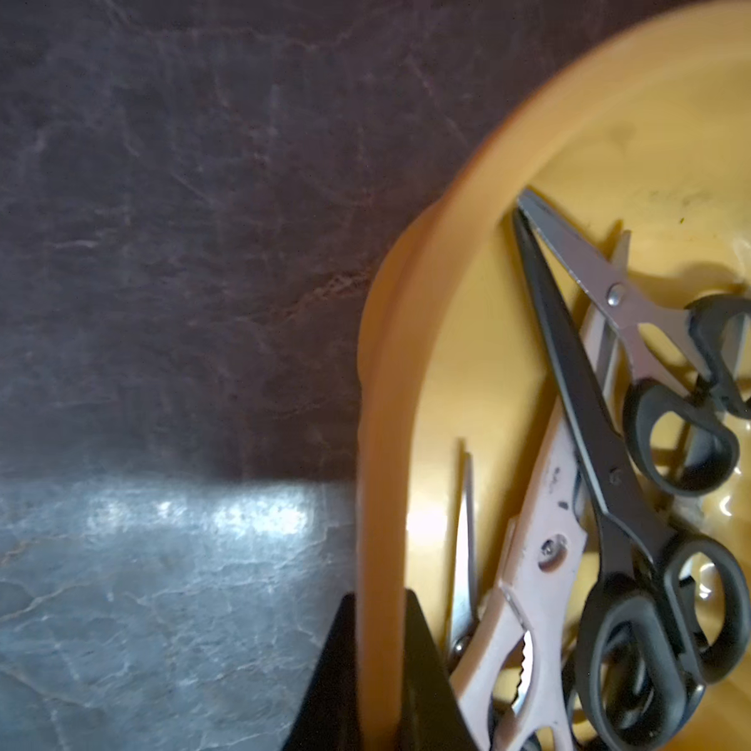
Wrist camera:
What is the separation between the fingertips and the scissors at (693,326)? -> 11 centimeters
